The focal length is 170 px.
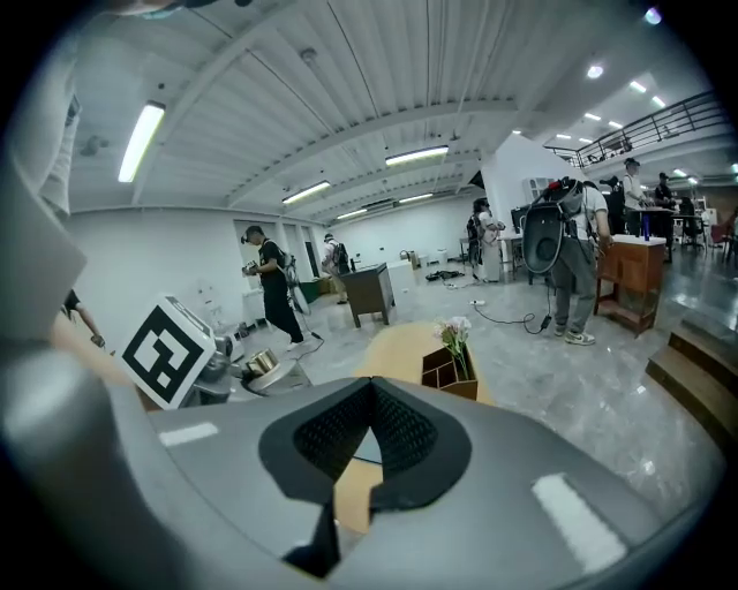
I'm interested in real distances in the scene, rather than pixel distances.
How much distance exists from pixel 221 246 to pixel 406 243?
4562 mm

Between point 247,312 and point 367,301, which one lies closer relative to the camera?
point 367,301

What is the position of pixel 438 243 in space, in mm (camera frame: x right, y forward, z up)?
(1968, 4777, 1443)

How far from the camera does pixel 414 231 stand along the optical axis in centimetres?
479.1

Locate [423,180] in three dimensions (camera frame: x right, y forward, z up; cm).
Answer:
(147.6, 427.5, 316.5)

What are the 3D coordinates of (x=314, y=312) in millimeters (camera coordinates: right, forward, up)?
(-1161, 3457, -401)

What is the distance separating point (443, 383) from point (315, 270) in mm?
5002

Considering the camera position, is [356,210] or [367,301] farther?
[356,210]

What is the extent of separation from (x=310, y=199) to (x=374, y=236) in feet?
6.617

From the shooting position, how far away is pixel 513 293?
2.034 m

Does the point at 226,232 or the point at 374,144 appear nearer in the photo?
the point at 374,144

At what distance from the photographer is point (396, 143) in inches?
96.98

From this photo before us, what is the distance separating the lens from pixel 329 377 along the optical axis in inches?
54.29

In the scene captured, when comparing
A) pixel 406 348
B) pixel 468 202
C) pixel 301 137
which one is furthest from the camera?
pixel 468 202

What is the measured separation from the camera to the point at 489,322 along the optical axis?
158.7 centimetres

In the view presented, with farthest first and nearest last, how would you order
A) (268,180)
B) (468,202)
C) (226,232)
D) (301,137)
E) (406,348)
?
1. (468,202)
2. (226,232)
3. (268,180)
4. (301,137)
5. (406,348)

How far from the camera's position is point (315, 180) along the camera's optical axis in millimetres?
3234

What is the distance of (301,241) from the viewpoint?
15.450 feet

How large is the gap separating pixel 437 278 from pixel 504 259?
4.902 ft

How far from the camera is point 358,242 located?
511.1cm

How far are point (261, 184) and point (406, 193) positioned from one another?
3.699 m

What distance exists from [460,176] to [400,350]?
535.4 cm

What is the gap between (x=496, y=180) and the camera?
2673mm
